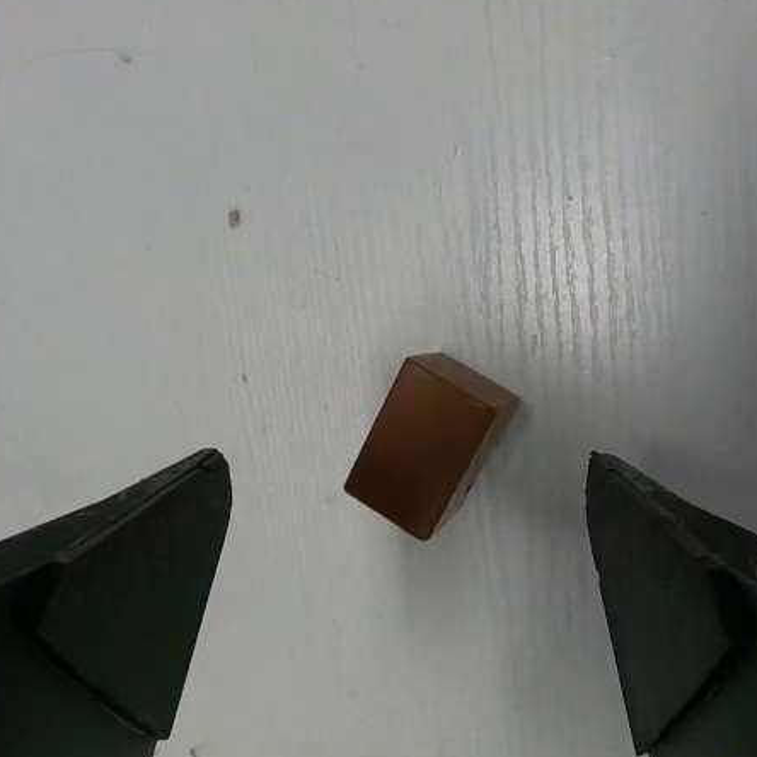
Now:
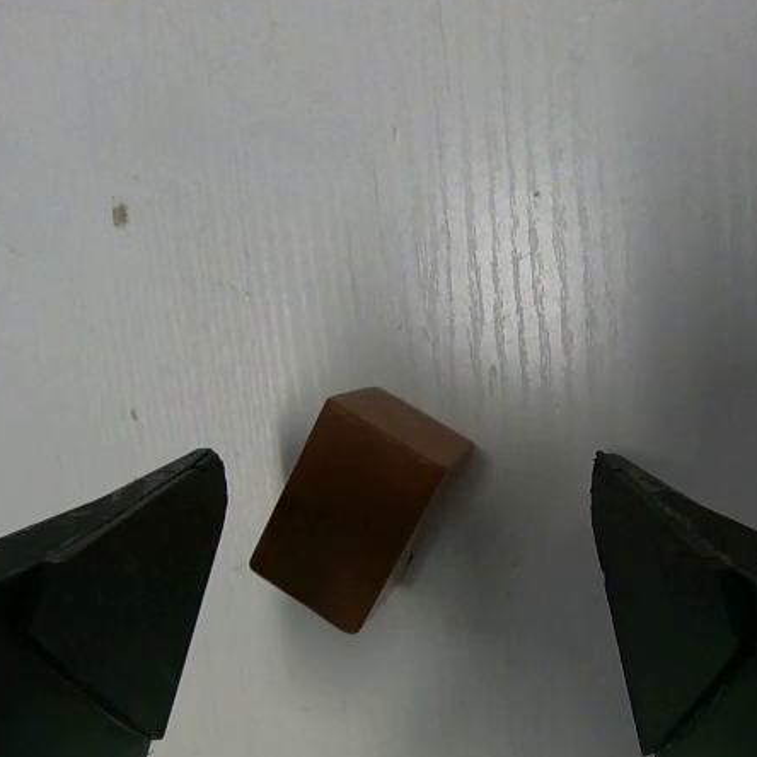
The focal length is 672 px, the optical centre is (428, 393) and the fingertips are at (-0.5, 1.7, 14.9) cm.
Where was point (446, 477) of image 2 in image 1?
[495, 424]
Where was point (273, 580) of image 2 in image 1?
[364, 496]
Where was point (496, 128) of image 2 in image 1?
[537, 146]
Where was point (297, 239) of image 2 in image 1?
[377, 235]
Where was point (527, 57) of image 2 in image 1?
[562, 89]
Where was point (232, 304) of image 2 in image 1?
[325, 288]
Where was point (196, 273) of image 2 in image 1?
[296, 264]
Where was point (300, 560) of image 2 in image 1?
[381, 486]
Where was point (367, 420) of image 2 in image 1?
[436, 372]
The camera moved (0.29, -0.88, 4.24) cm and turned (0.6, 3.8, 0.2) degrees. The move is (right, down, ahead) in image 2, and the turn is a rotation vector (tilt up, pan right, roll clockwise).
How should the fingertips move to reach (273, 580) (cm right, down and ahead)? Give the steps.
Same point in image 1: (364, 496)
Lens distortion: small
Corrected for the turn = (364, 496) rotated by (-0.6, -3.8, -0.2) degrees = (319, 504)
Shift in y = 504 - 580 = -76 px
Pixels from centre = 504 - 393 = 111 px
Depth = (focal length × move down - pixels from centre × move ahead) / shift = (672 × (-0.88) - 111 × 4.24) / (-76) = (-591.36 - 470.64) / (-76) = -1062 / (-76) = 14.0 cm
Right of the camera = (x - centre x) × depth / focal length = (273 - 428) × 14.0 / 672 = -3.2 cm
Down from the camera = (y - centre y) × depth / focal length = (580 - 393) × 14.0 / 672 = 3.9 cm
From the fingertips = (right, down, depth) - fingertips = (-3.2, 3.9, 14.0) - (-0.5, 1.7, 14.9) = (-2.7, 2.2, -0.9) cm
Would the fingertips close on that exact spot? maybe
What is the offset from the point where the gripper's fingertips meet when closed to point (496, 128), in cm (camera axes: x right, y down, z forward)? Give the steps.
Same point in image 1: (537, 146)
Lens distortion: small
Corrected for the turn = (537, 146) rotated by (-0.6, -3.8, -0.2) degrees = (491, 156)
Shift in y = 156 - 128 = 28 px
Pixels from centre = 156 - 393 = -237 px
Depth = (focal length × move down - pixels from centre × move ahead) / shift = (672 × (-0.88) - (-237) × 4.24) / 28 = (-591.36 - (-1004.88)) / 28 = 413.52 / 28 = 14.8 cm
Right of the camera = (x - centre x) × depth / focal length = (496 - 428) × 14.8 / 672 = 1.5 cm
Down from the camera = (y - centre y) × depth / focal length = (128 - 393) × 14.8 / 672 = -5.8 cm
From the fingertips = (right, down, depth) - fingertips = (1.5, -5.8, 14.8) - (-0.5, 1.7, 14.9) = (2.0, -7.5, -0.1) cm
Would the fingertips close on that exact spot? no
